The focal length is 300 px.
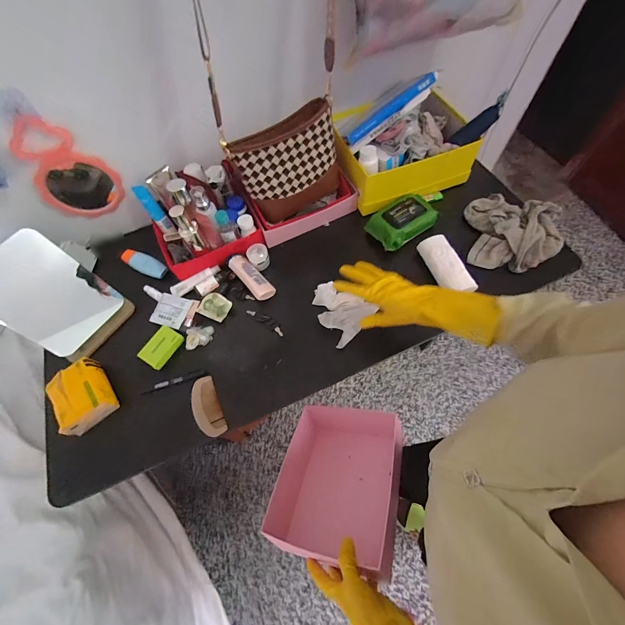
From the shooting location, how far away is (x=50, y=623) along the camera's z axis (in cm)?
57.0

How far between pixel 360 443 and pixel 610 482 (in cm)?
53.8

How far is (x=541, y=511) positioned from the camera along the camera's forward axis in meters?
0.193

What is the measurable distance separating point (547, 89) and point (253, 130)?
5.797ft

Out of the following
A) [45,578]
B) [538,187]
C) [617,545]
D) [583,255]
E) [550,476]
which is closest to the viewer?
[617,545]

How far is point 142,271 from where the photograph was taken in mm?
726

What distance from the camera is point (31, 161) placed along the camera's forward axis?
582mm

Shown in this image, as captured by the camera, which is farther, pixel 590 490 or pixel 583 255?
pixel 583 255

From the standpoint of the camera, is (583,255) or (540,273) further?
(583,255)

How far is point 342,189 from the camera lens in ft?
2.460

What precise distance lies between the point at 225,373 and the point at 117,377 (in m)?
0.224

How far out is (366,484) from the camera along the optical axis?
60.7 cm

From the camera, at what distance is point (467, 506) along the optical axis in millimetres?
236

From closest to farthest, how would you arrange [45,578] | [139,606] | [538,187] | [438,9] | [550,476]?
[550,476] → [438,9] → [45,578] → [139,606] → [538,187]

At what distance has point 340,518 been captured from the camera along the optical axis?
22.13 inches

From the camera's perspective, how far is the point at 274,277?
2.280 ft

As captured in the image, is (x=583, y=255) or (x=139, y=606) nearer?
(x=139, y=606)

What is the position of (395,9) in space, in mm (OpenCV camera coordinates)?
(146, -536, 527)

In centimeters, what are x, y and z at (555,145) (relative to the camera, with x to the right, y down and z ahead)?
(144.7, -99.2, 177.6)

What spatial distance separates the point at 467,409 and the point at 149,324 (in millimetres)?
1199

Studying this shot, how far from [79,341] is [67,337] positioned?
0.022m

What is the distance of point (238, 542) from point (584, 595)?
124.7 centimetres

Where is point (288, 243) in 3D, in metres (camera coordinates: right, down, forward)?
(-0.062, -0.175, 0.755)
